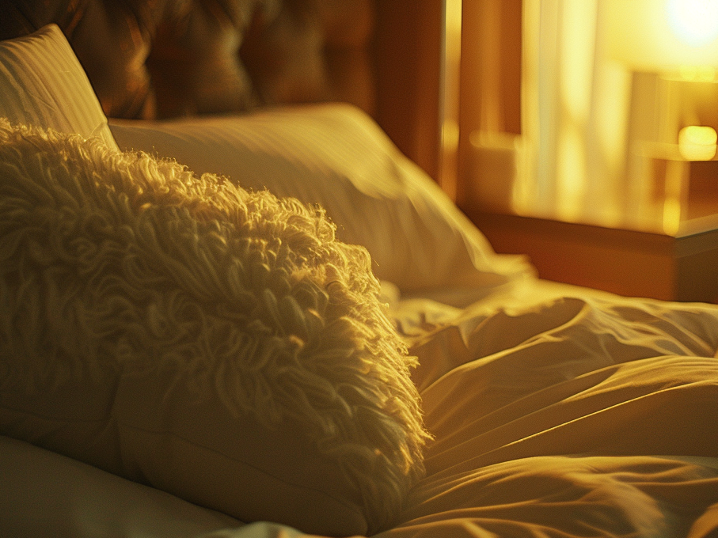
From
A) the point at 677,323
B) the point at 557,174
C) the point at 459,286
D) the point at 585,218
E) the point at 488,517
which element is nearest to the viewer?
the point at 488,517

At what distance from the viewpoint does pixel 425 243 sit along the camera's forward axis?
1355mm

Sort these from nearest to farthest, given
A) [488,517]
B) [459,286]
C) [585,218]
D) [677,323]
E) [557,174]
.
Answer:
[488,517] → [677,323] → [459,286] → [585,218] → [557,174]

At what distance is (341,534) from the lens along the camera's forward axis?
0.59 metres

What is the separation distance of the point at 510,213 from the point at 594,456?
48.5 inches

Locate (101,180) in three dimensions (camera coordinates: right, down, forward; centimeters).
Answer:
(-20, -7, 66)

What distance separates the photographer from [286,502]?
0.58 metres

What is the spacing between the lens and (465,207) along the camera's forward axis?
1.96m

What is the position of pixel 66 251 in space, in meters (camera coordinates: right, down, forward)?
(-0.21, -0.01, 0.61)

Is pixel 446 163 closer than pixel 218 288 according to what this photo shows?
No

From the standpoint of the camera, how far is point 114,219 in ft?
2.07

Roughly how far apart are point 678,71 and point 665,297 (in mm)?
677

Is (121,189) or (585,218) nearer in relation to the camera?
(121,189)

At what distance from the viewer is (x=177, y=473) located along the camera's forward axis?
23.6 inches

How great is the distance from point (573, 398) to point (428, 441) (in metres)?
0.13

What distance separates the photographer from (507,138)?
2.19 metres

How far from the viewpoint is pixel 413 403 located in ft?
2.19

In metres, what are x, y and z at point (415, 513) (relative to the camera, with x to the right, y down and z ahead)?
(0.04, 0.18, 0.64)

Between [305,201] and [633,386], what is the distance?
23.9 inches

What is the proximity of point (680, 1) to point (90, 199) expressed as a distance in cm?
154

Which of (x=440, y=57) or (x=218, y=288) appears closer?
(x=218, y=288)

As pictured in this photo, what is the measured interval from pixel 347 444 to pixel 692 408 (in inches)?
11.4

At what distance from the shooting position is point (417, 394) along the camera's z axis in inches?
27.4
